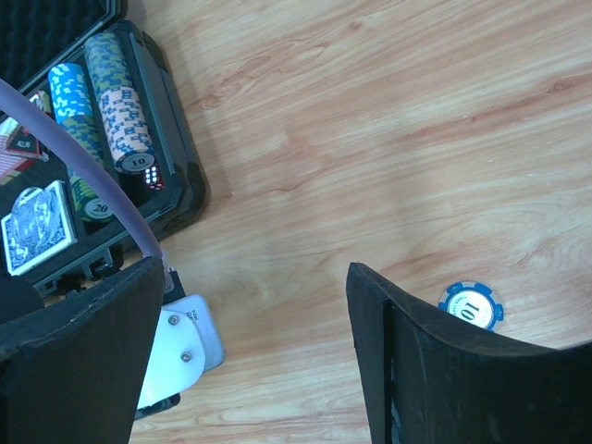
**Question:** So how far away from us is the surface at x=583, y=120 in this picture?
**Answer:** approx. 0.271 meters

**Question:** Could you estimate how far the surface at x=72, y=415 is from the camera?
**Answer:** approx. 0.081 meters

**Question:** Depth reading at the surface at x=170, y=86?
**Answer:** approx. 0.385 meters

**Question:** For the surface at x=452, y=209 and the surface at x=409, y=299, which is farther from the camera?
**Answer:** the surface at x=452, y=209

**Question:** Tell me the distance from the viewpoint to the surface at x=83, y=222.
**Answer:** approx. 0.348 meters

